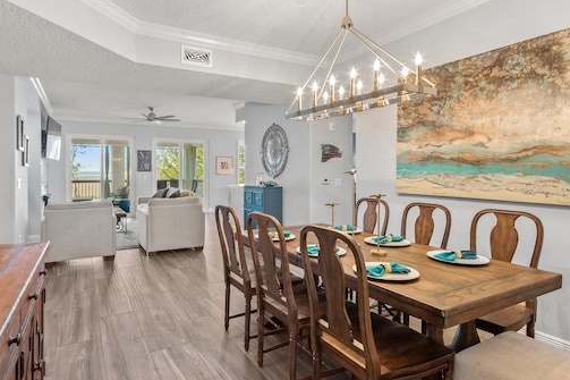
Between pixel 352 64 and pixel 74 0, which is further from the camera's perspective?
pixel 352 64

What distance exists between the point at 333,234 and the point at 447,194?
2164 millimetres

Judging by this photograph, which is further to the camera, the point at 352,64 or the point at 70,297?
the point at 352,64

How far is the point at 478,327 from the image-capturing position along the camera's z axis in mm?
2164

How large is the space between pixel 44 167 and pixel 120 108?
2.07m

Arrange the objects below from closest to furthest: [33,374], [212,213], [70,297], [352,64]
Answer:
[33,374] < [70,297] < [352,64] < [212,213]

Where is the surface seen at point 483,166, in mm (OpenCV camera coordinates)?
(1646, -203, 3028)

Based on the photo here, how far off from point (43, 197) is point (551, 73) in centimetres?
780

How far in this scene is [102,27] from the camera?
115 inches

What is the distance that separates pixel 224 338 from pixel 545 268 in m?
2.45

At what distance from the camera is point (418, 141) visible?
139 inches

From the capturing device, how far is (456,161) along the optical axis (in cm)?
321

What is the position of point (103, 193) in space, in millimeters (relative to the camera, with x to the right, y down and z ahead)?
(-5065, 92, 9451)

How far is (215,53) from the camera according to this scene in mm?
3785

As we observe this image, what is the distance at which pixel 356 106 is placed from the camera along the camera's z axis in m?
2.49

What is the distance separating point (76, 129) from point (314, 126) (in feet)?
23.0

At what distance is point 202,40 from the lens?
367 cm

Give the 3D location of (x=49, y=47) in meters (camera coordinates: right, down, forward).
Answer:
(-2.03, -1.23, 2.84)

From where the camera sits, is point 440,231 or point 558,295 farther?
point 440,231

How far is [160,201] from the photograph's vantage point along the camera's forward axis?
16.7ft

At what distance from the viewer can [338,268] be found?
5.21 feet

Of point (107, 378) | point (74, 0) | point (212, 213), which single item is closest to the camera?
point (107, 378)

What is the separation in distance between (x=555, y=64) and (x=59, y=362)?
403cm
